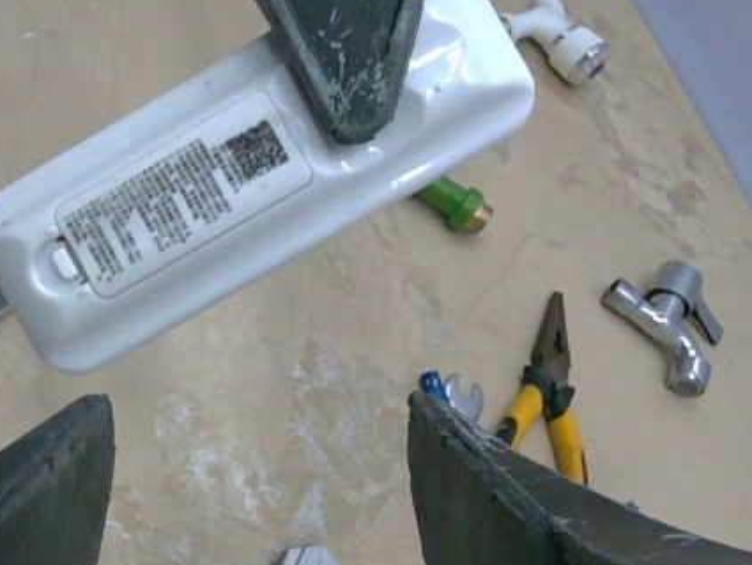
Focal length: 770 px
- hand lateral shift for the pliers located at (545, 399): 15.6 cm to the right
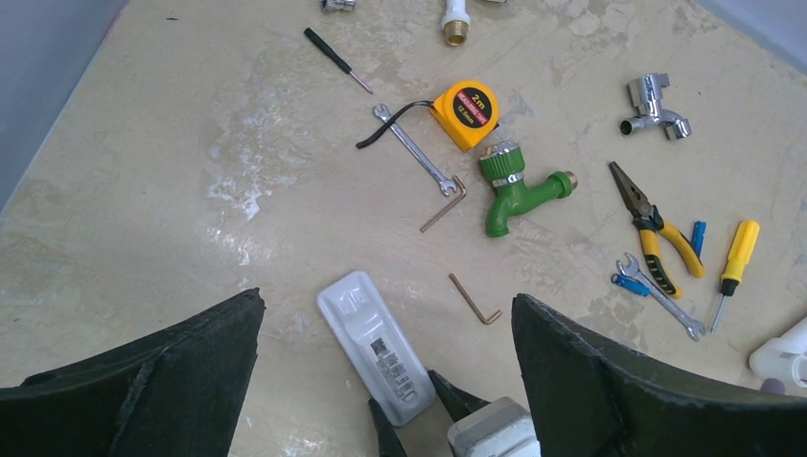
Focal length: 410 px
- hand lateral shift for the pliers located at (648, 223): 26.4 cm to the right
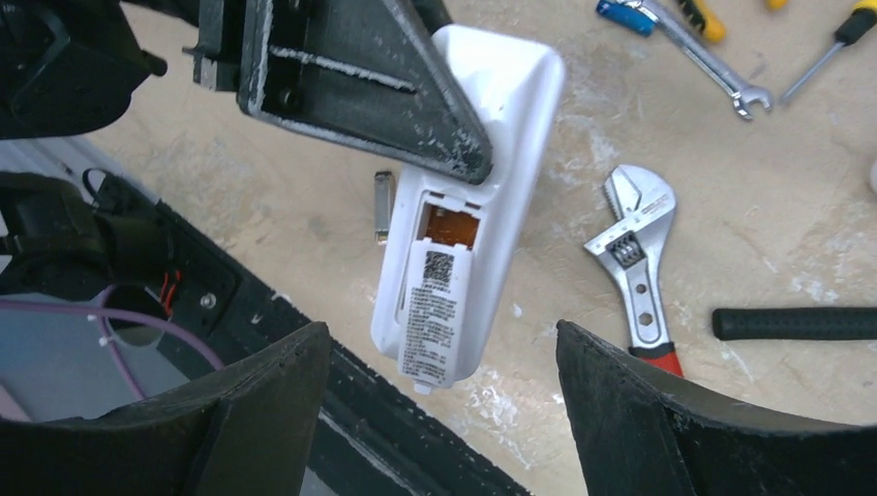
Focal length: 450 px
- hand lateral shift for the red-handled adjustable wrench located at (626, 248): 12.4 cm to the right
